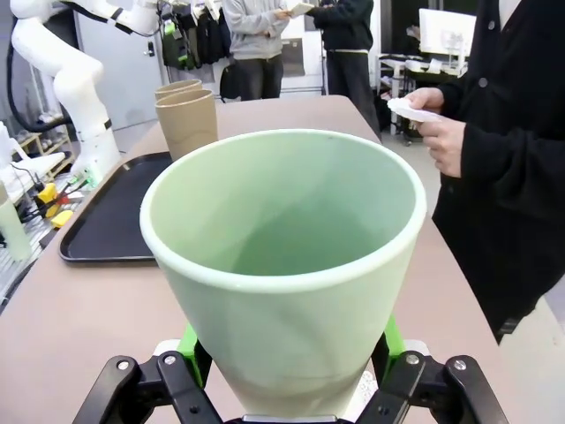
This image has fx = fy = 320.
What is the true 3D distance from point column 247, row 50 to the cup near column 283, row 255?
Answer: Roughly 2.30 metres
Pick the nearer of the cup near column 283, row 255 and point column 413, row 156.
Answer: The cup near column 283, row 255
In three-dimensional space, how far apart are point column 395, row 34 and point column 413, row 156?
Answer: Roughly 2.08 metres
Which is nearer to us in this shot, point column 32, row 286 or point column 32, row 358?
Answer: Point column 32, row 358
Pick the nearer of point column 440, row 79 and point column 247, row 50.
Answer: Point column 247, row 50
